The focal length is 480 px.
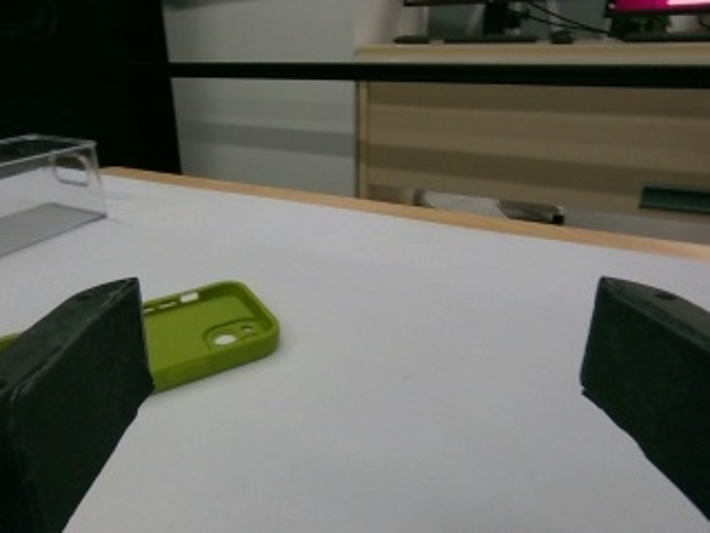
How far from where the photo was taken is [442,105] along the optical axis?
56.28 inches

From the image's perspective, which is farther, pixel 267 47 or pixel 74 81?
pixel 267 47

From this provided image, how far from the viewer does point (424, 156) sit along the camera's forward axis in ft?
4.979

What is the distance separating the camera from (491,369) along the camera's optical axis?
0.839 feet

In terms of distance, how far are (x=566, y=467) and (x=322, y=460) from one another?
99mm

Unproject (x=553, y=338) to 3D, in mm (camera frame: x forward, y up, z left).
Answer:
(281, -41, -112)

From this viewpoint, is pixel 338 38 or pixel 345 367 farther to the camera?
pixel 338 38

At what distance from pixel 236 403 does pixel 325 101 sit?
1.421 m

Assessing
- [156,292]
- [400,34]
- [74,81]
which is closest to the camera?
[156,292]

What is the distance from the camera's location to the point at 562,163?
4.505 feet

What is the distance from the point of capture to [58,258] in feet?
1.238

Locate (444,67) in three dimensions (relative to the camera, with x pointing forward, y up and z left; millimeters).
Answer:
(1073, 437, -196)

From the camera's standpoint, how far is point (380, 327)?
291 millimetres

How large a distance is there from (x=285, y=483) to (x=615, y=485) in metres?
0.128

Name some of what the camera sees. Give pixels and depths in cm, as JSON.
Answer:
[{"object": "case", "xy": [187, 334], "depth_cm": 27.6}]

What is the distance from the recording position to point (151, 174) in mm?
685

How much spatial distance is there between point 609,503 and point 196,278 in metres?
0.278

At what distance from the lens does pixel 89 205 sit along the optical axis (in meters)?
0.447
